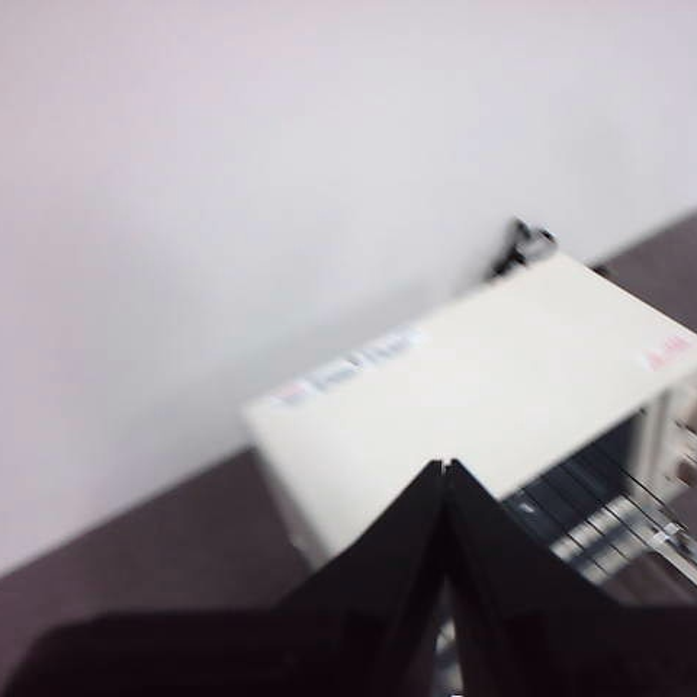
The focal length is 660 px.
(1) How far should I advance the hand so its fingertips are level with the oven at (506, 385) in inches? Just the number.
Solution: 15.3
(2) How far do the fingertips need to slide left or right to match up with the oven at (506, 385) in inches? Just the number. Use signs: + is right.
Solution: 2.0
